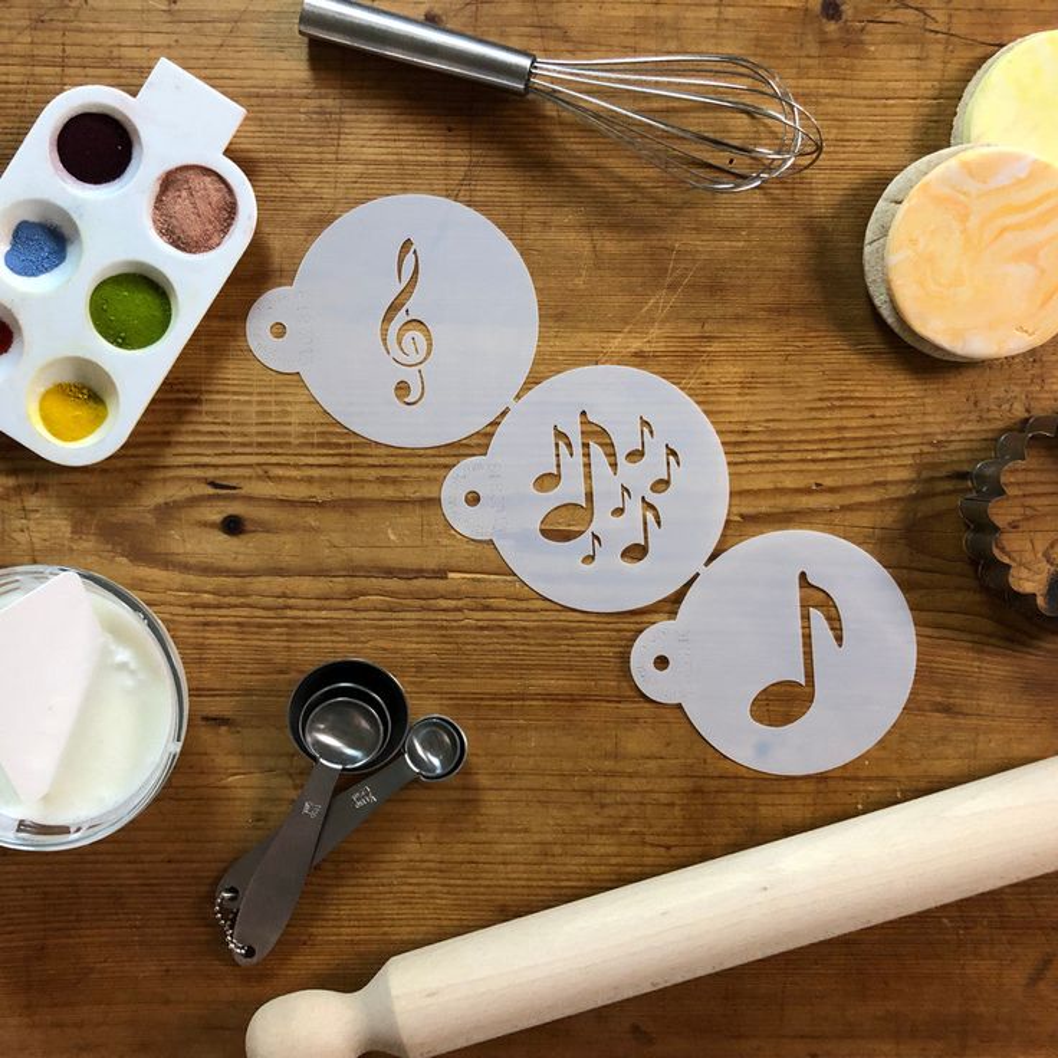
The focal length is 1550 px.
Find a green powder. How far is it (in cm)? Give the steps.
Position in the image: (130, 311)
Endpoints: (91, 298), (168, 324)
Apparent size = √((168 − 91)² + (324 − 298)²) = 81 px
Actual size ≈ 3.0 cm
Distance = focal length × actual size / apparent size = 1550 × 3.0 / 81 = 57.4 cm
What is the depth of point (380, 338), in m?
0.59
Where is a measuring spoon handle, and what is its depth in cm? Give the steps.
Position in the image: (283, 870)
Endpoints: (242, 965), (329, 765)
Apparent size = √((329 − 242)² + (965 − 765)²) = 218 px
Actual size ≈ 8.1 cm
Distance = focal length × actual size / apparent size = 1550 × 8.1 / 218 = 57.6 cm
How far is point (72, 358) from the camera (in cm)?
57.4
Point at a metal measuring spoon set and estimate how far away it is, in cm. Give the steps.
Position in the image: (319, 815)
Endpoints: (227, 945), (400, 686)
Apparent size = √((400 − 227)² + (945 − 686)²) = 311 px
Actual size ≈ 11.6 cm
Distance = focal length × actual size / apparent size = 1550 × 11.6 / 311 = 57.8 cm
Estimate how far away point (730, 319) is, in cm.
60.1
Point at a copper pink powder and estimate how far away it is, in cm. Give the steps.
Position in the image: (194, 209)
Endpoints: (191, 166), (197, 252)
Apparent size = √((197 − 191)² + (252 − 166)²) = 86 px
Actual size ≈ 3.2 cm
Distance = focal length × actual size / apparent size = 1550 × 3.2 / 86 = 57.7 cm
